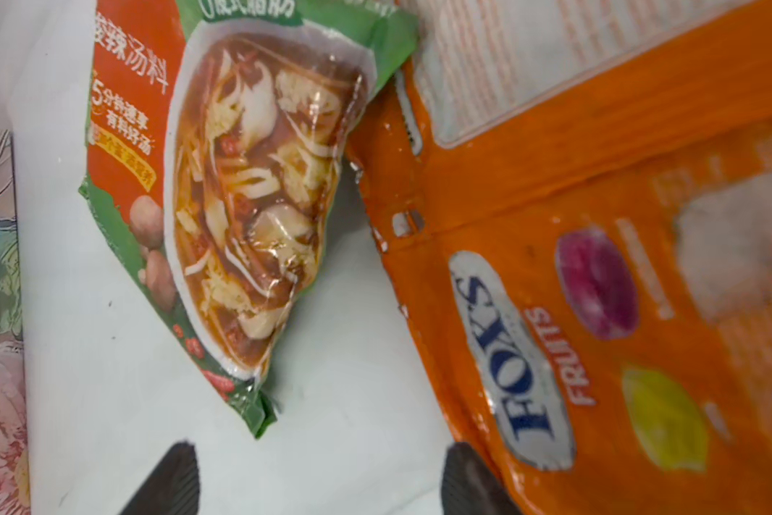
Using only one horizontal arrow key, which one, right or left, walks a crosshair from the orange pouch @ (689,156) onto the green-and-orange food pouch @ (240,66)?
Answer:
left
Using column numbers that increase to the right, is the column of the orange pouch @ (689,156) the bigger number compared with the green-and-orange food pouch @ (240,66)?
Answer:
yes
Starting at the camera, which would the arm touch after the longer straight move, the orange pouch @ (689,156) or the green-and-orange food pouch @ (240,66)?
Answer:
the green-and-orange food pouch
